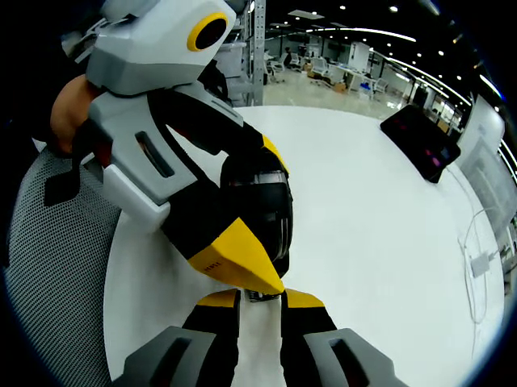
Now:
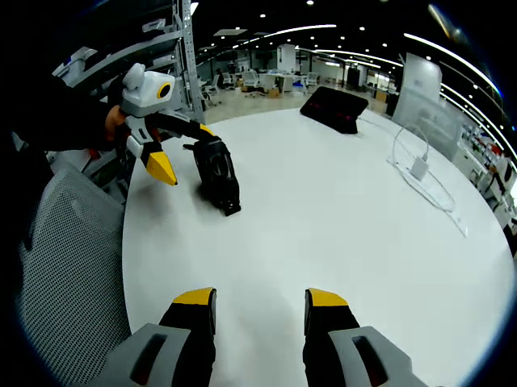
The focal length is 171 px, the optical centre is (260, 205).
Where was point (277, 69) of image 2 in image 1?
[348, 65]
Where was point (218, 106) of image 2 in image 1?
[280, 83]
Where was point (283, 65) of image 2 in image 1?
[355, 63]
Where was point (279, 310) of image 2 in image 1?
out of view
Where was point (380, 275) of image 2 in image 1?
out of view
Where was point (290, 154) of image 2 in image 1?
[369, 199]
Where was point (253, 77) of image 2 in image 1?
[322, 65]
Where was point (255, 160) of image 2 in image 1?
[320, 195]
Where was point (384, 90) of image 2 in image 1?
[447, 122]
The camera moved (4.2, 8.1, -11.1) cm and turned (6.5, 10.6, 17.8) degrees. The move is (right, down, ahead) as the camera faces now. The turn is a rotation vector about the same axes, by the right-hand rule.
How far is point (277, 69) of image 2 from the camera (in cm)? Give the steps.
Match in image 1: (348, 65)
Lens distortion: too large to triangulate
Estimated depth ≈ 368.7 cm
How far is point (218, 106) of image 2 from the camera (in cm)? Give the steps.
Match in image 1: (280, 83)
Lens distortion: too large to triangulate
Estimated depth ≈ 296.1 cm
